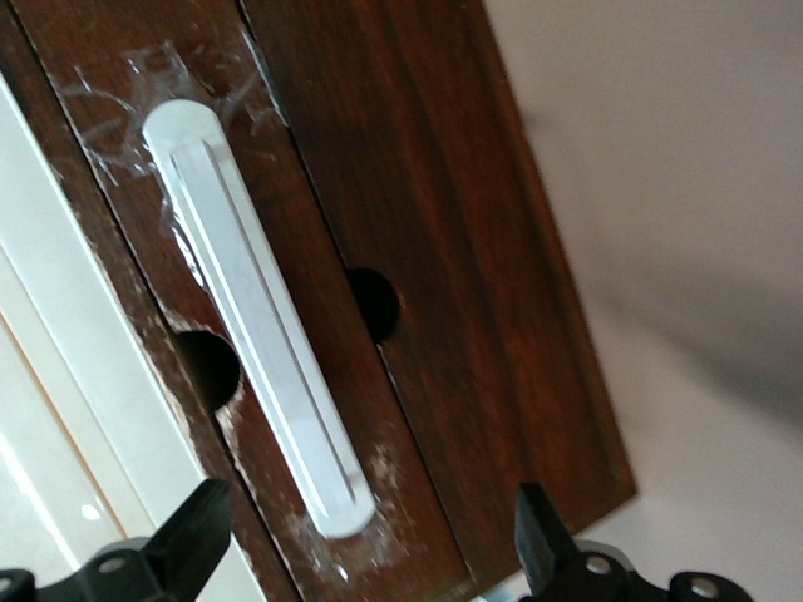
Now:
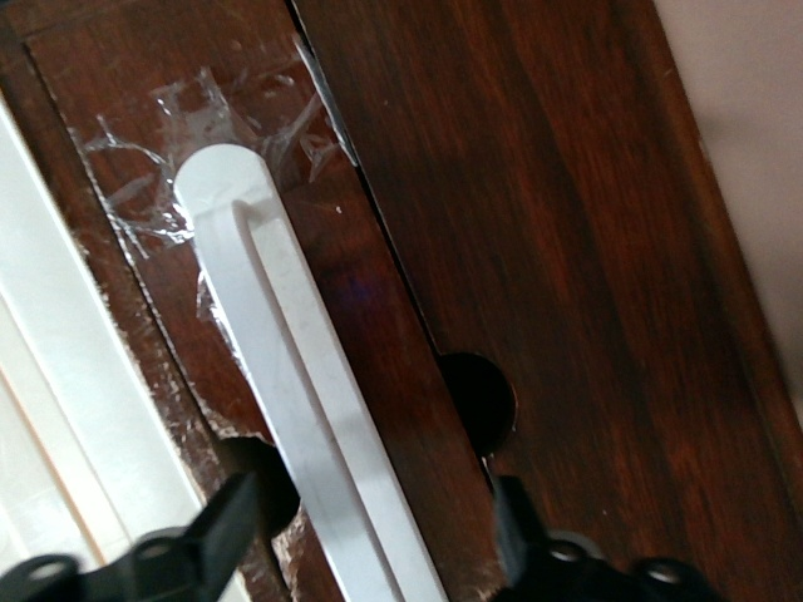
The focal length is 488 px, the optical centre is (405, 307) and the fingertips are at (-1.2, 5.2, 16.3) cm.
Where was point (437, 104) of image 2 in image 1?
[347, 87]
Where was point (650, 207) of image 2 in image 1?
[492, 172]
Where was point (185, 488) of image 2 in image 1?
[143, 370]
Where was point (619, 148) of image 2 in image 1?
[472, 130]
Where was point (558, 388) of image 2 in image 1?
[431, 295]
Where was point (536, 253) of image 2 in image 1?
[416, 198]
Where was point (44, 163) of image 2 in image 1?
[24, 101]
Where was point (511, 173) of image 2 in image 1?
[399, 140]
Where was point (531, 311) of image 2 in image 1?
[412, 239]
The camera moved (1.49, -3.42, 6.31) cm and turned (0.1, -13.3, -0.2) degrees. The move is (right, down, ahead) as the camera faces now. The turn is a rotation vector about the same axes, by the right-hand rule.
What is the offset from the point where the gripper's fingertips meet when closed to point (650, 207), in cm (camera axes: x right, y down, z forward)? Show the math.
In image 1: (492, 172)
Lens distortion: small
With the camera's turn undone = (492, 172) rotated by (-0.1, 13.3, 0.2) degrees = (617, 164)
Disparity in y = 164 − 207 = -43 px
Pixels from centre = 164 − 307 = -143 px
Depth = (focal length × move down − pixels from centre × move ahead) / disparity = (488 × (-3.42) − (-143) × 6.31) / (-43) = (-1668.96 − (-902.33)) / (-43) = -766.63 / (-43) = 17.8 cm
Right of the camera = (x − centre x) × depth / focal length = (650 − 405) × 17.8 / 488 = 8.9 cm
Down from the camera = (y − centre y) × depth / focal length = (207 − 307) × 17.8 / 488 = -3.6 cm
Offset = (right, down, depth) − fingertips = (8.9, -3.6, 17.8) − (-1.2, 5.2, 16.3) = (10.1, -8.8, 1.5) cm
Between the fingers? no
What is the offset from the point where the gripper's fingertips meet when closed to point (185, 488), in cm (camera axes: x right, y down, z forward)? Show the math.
In image 1: (143, 370)
Lens distortion: small
With the camera's turn undone = (143, 370) rotated by (-0.1, 13.3, 0.2) degrees = (275, 365)
Disparity in y = 365 − 488 = -123 px
Pixels from centre = 365 − 307 = 58 px
Depth = (focal length × move down − pixels from centre × move ahead) / disparity = (488 × (-3.42) − 58 × 6.31) / (-123) = (-1668.96 − 365.98) / (-123) = -2034.94 / (-123) = 16.5 cm
Right of the camera = (x − centre x) × depth / focal length = (185 − 405) × 16.5 / 488 = -7.4 cm
Down from the camera = (y − centre y) × depth / focal length = (488 − 307) × 16.5 / 488 = 6.1 cm
Offset = (right, down, depth) − fingertips = (-7.4, 6.1, 16.5) − (-1.2, 5.2, 16.3) = (-6.2, 0.9, 0.2) cm
Between the fingers? no
